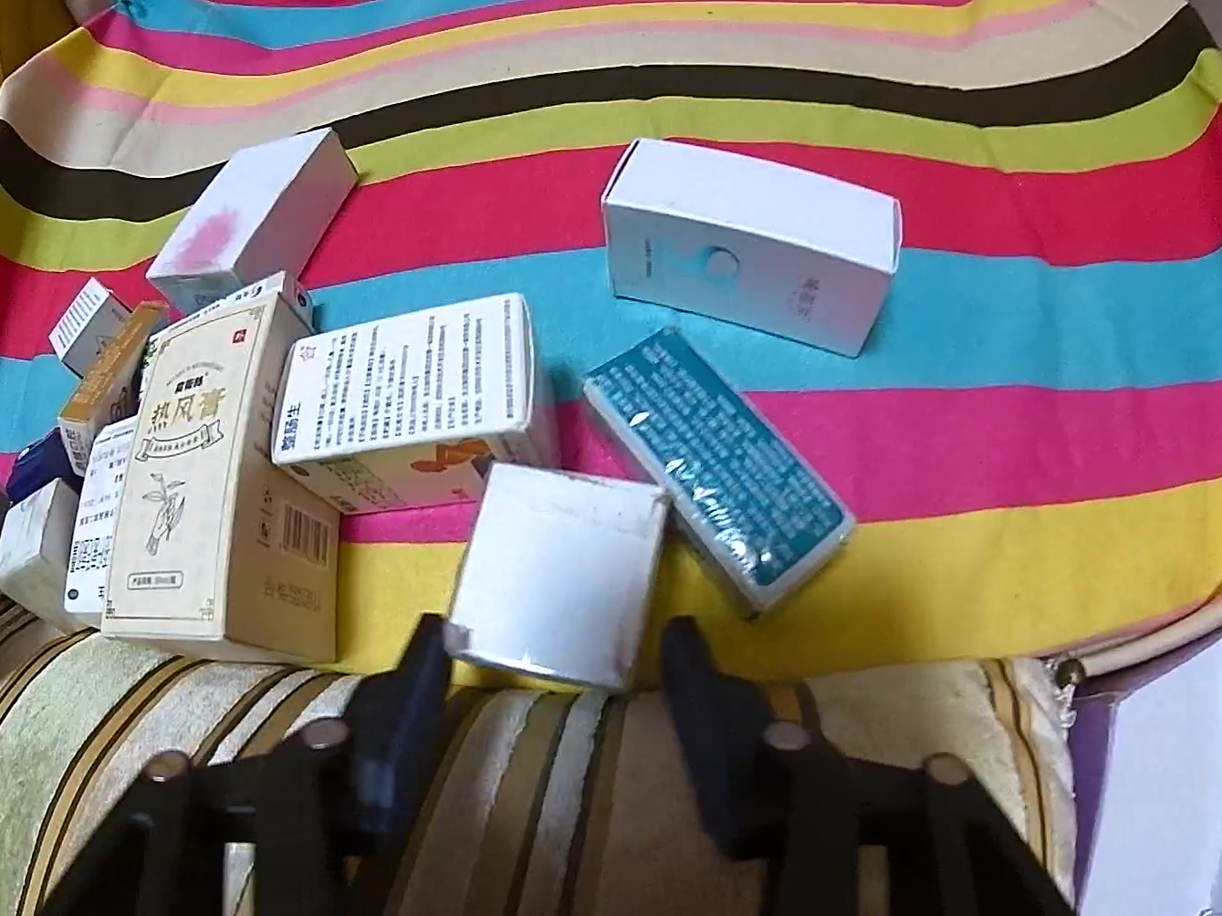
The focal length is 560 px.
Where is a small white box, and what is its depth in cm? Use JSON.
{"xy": [560, 575], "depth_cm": 11.0}
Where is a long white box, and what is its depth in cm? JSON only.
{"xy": [752, 246], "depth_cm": 13.4}
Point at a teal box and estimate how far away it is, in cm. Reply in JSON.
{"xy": [720, 470], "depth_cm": 12.1}
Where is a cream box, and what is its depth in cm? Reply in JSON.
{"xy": [214, 479], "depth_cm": 11.5}
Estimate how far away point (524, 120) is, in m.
0.232
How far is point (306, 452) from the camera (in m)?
0.125
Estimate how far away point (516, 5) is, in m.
0.312
